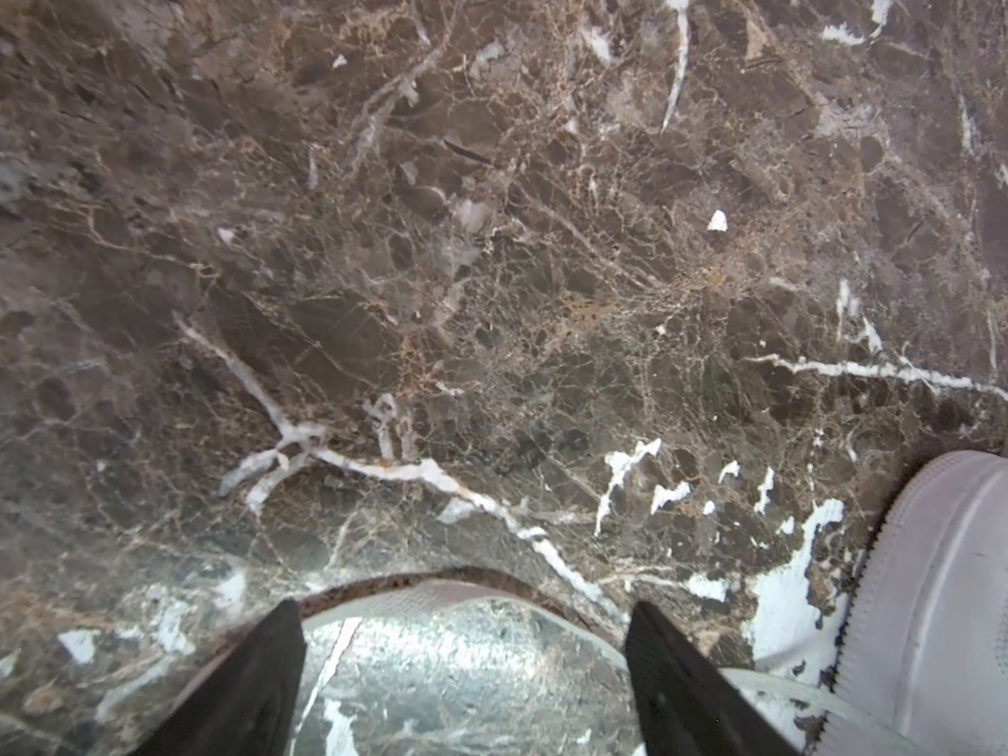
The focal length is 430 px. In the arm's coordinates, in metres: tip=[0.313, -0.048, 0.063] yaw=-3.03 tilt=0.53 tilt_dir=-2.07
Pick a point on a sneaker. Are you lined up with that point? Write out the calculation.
Sneaker: pixel (963, 661)
Where the gripper would land: (404, 532)
Gap right in the picture ≈ 0.231 m
Gap up in the picture ≈ -0.065 m
Picture right, in the arm's axes = (cos(yaw), sin(yaw)) = (cos(-3.03), sin(-3.03)) = (-0.994, -0.111)
Picture up, in the arm's axes = (-sin(yaw), cos(yaw)) = (0.111, -0.994)
Move = gap right × picture right + gap up × picture up = 0.231 × (-0.994, -0.111) + (-0.065) × (0.111, -0.994) = (-0.237, 0.039) m
Target = tip + move = (0.313, -0.048) + (-0.237, 0.039) = (0.076, -0.009) m
Distance to move = √((-0.237)² + 0.039²) = 0.240 m
Lined up (within 0.02 m)? 0.240 ≥ 0.02, so no
